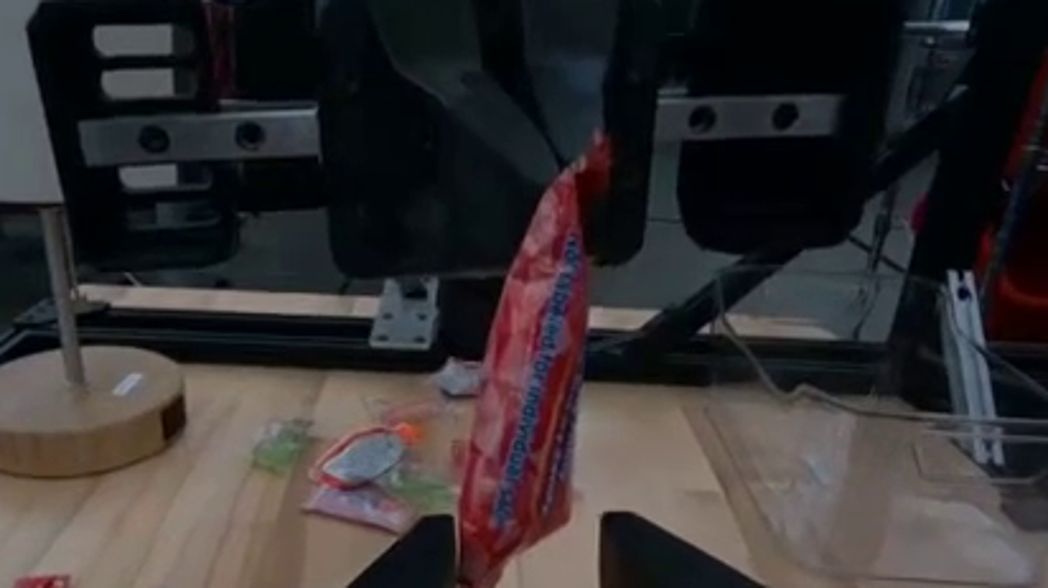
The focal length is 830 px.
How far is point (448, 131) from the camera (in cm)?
13.7
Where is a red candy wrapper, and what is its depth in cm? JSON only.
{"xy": [522, 439], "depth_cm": 10.3}
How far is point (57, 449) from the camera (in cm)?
50.3
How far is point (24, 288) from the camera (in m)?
3.00
